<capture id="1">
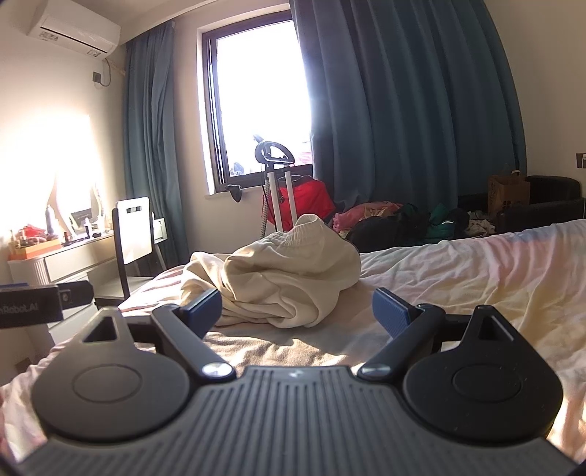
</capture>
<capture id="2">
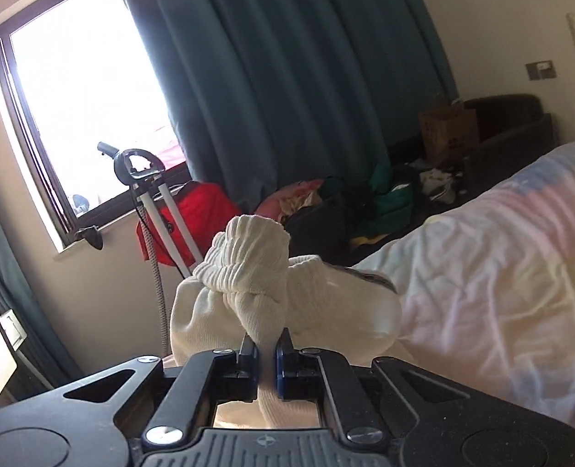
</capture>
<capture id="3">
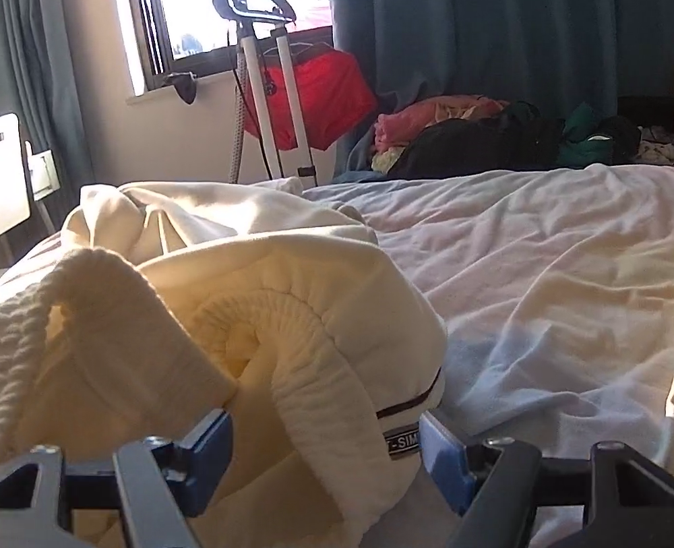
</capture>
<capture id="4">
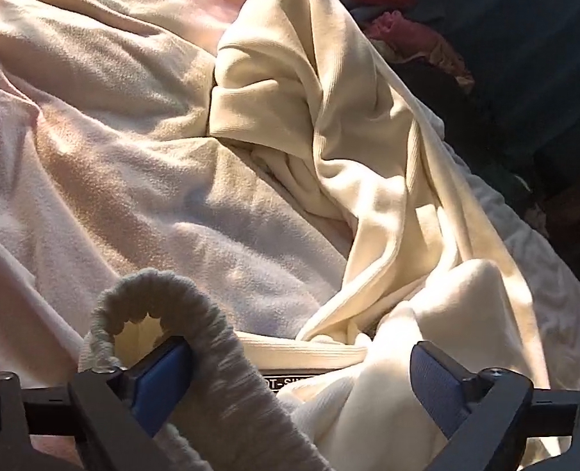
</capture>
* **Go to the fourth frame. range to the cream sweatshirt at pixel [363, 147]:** 0.38 m
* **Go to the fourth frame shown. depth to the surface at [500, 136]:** 1.30 m
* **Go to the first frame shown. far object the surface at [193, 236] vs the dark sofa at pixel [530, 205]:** the surface at [193, 236]
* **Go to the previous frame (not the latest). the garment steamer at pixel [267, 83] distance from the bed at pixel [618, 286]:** 1.01 m
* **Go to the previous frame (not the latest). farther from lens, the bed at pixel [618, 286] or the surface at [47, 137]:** the surface at [47, 137]
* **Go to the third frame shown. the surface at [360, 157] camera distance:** 1.49 m
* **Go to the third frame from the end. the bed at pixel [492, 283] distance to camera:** 0.39 m
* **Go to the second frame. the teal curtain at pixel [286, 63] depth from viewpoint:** 1.43 m
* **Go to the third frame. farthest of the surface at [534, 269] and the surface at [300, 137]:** the surface at [300, 137]
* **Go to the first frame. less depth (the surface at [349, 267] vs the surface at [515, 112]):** the surface at [349, 267]
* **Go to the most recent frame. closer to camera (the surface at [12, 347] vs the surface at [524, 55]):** the surface at [12, 347]
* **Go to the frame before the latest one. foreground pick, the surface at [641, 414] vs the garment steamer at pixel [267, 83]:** the surface at [641, 414]
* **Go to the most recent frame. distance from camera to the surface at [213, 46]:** 0.41 m
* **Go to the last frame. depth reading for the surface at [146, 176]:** 0.27 m
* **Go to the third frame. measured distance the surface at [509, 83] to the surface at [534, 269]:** 1.30 m
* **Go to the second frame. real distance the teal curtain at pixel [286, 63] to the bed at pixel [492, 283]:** 1.37 m
